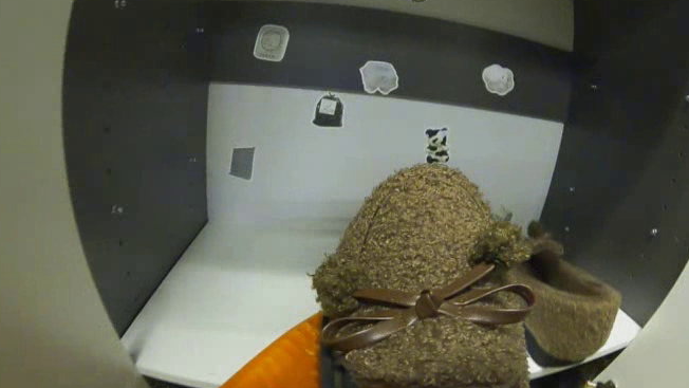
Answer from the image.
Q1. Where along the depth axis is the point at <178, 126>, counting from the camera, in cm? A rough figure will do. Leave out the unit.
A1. 30

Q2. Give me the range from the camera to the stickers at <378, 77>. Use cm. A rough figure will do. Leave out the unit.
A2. 37

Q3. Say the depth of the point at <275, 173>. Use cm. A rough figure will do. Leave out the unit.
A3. 41

